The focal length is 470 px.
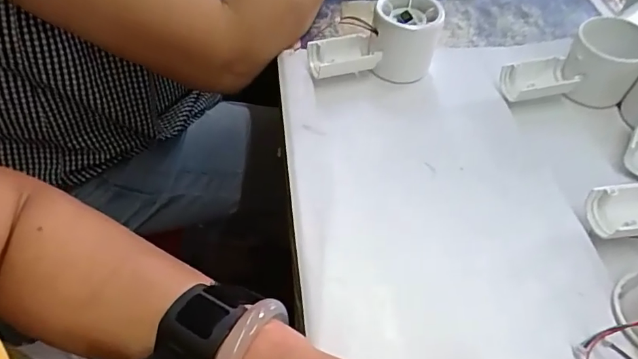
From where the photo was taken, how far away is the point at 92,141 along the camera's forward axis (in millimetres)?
505

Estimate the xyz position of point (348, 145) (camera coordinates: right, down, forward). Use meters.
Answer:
(0.024, -0.028, 0.378)

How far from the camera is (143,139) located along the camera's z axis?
54.2 cm

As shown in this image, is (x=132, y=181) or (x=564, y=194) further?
(x=132, y=181)

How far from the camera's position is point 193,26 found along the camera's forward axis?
1.213 ft

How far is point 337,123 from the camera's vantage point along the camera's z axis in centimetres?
38.6

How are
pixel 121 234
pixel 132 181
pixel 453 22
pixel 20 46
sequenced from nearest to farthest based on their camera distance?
1. pixel 121 234
2. pixel 20 46
3. pixel 453 22
4. pixel 132 181

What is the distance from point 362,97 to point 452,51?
121 millimetres

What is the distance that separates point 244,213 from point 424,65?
316 millimetres

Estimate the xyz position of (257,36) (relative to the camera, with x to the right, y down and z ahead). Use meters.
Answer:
(-0.053, -0.123, 0.399)

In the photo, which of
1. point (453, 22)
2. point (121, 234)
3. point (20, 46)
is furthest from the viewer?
point (453, 22)

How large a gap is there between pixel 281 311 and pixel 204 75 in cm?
22.9

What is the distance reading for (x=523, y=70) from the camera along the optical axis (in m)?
0.413

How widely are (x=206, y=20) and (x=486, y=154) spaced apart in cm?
24.6

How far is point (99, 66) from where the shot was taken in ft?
1.465

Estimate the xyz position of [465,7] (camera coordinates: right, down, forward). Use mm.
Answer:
(157, -183, 500)

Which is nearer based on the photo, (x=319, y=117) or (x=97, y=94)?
(x=319, y=117)

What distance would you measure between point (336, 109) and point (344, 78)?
3.5 cm

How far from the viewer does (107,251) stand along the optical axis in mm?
266

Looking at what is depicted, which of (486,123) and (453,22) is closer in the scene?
(486,123)

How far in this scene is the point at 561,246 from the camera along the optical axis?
12.69 inches

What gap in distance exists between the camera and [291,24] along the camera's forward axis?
0.413 m

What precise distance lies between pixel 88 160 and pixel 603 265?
19.74 inches
